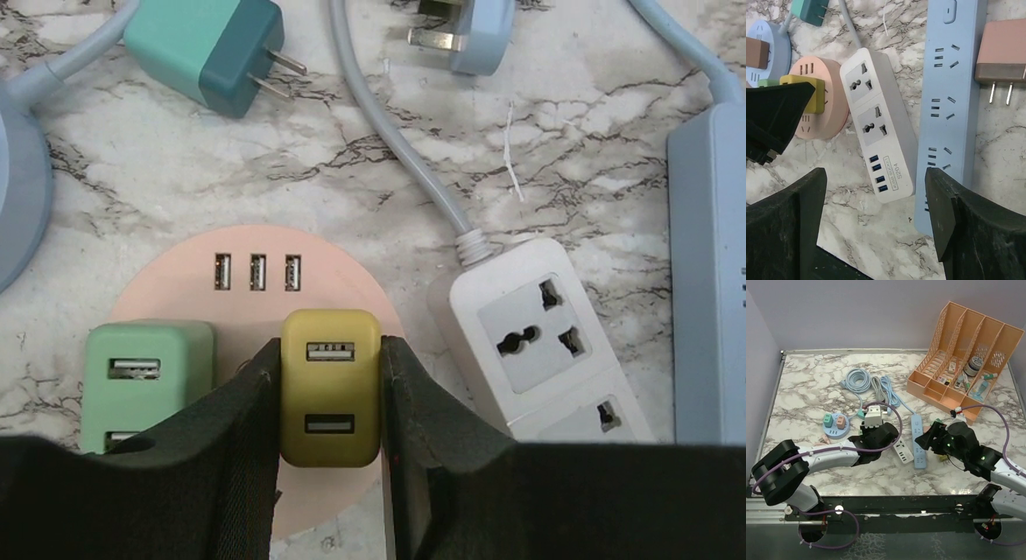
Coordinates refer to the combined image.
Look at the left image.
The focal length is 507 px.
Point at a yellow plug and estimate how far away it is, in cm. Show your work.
Location: (330, 391)
Opposite edges: (331, 309), (331, 467)
Apparent span = 467 - 309 = 158 px
Real span ≈ 3.9 cm
Depth = focal length × real span / apparent span = 507 × 3.9 / 158 = 12.5 cm
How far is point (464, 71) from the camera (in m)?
0.196
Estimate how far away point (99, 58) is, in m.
0.194
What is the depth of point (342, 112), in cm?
20.1
